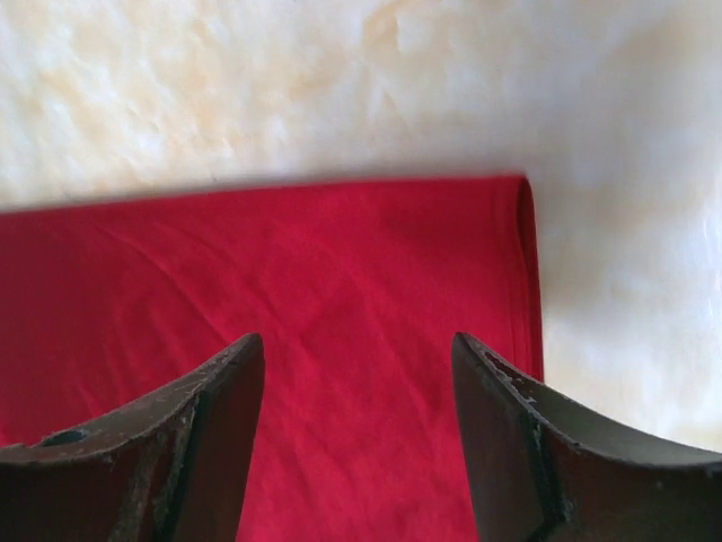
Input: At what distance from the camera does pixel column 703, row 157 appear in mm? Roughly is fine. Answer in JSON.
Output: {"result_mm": 127}
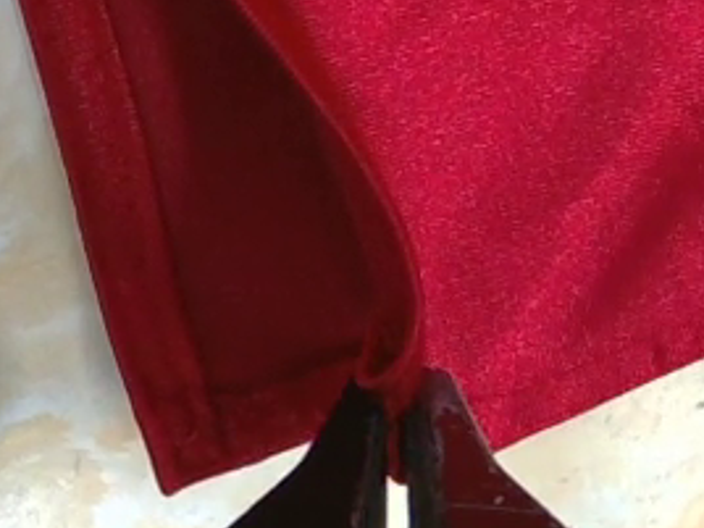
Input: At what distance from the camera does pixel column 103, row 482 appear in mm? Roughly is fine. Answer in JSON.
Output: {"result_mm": 154}
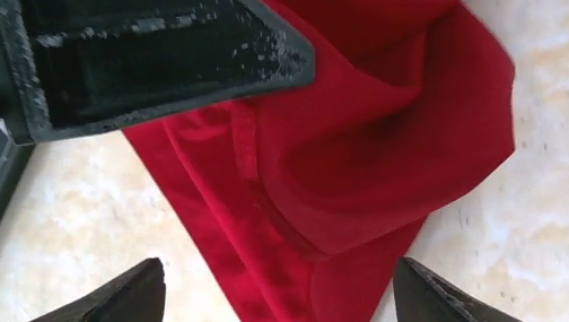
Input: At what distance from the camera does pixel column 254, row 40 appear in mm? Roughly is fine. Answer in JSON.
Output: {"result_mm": 143}
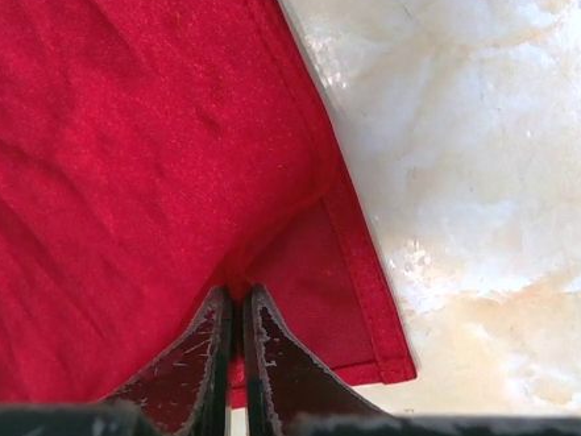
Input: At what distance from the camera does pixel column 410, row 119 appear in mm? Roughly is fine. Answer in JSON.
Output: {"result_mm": 145}
